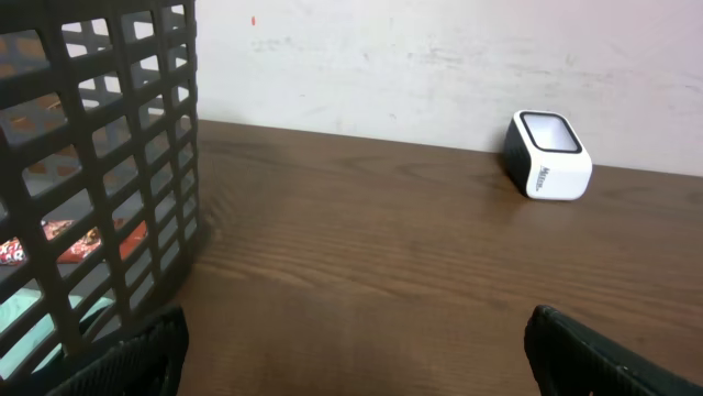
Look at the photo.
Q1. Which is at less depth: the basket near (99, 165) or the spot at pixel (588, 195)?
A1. basket near (99, 165)

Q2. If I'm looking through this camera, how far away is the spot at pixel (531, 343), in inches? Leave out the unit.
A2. 3.6

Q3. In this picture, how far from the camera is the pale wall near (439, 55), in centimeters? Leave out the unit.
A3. 54.7

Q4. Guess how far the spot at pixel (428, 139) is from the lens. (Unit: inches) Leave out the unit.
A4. 24.3

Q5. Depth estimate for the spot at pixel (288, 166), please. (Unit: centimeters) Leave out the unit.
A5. 51.0

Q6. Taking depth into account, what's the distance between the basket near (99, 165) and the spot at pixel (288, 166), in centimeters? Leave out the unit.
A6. 34.6

